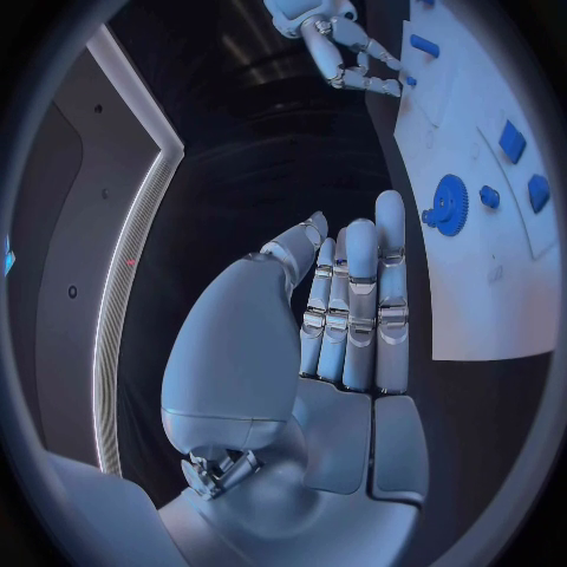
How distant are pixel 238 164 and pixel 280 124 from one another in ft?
1.157

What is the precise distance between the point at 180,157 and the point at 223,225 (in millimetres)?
1079

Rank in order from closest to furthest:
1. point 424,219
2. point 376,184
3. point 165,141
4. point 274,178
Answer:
point 424,219, point 376,184, point 274,178, point 165,141

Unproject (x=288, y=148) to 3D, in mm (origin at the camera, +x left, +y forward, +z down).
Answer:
(-16, 747, -585)

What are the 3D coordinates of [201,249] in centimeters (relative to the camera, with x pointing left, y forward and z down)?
(42.9, 74.6, -14.0)

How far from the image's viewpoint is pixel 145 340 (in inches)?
29.27

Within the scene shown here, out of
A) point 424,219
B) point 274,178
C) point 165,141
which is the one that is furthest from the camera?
point 165,141

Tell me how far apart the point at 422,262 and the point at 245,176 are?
84.3cm

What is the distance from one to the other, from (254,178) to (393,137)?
2.138ft

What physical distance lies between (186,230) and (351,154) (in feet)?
3.143

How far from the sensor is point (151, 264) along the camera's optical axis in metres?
0.883

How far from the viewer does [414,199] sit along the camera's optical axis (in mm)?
255

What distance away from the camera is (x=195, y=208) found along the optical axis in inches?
33.53

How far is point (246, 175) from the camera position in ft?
2.558

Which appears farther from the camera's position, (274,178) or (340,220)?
(274,178)

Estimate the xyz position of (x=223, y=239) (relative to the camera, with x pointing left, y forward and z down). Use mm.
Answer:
(291, 712, -169)

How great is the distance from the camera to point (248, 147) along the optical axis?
0.853 m

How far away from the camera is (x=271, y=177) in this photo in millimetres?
722

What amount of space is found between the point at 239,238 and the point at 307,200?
32.4cm

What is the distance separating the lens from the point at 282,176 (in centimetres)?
70.2

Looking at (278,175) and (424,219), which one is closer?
(424,219)

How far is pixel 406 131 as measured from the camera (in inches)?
9.00

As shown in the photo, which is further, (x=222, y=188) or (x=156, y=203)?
(x=156, y=203)
